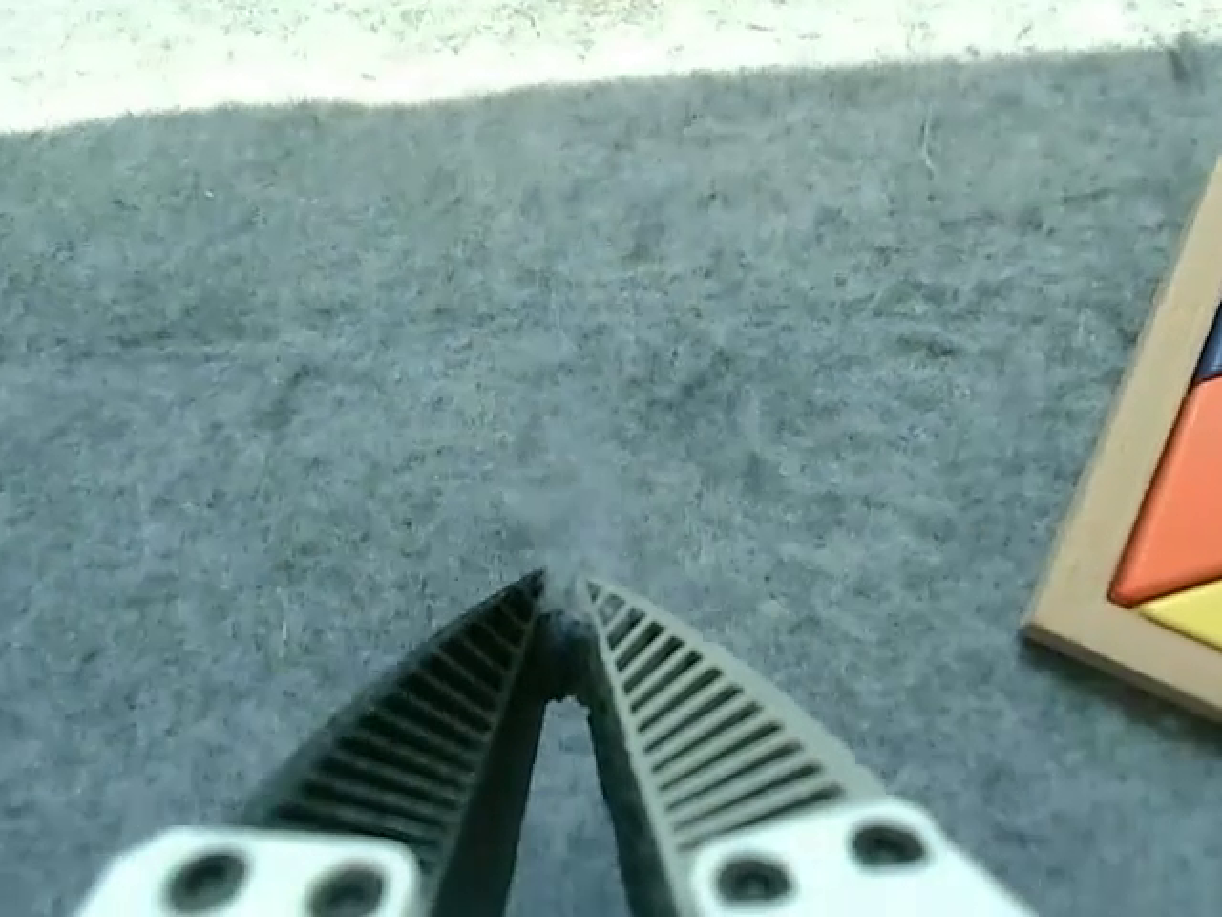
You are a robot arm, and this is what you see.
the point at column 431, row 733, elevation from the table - 6.6cm.
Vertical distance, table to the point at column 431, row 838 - 7.5cm.
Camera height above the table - 16.2cm.
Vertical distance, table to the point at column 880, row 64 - 0.0cm.
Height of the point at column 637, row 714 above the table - 6.0cm.
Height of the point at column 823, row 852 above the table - 8.0cm.
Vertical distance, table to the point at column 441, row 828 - 7.4cm.
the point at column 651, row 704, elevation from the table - 5.9cm.
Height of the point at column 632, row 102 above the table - 0.0cm.
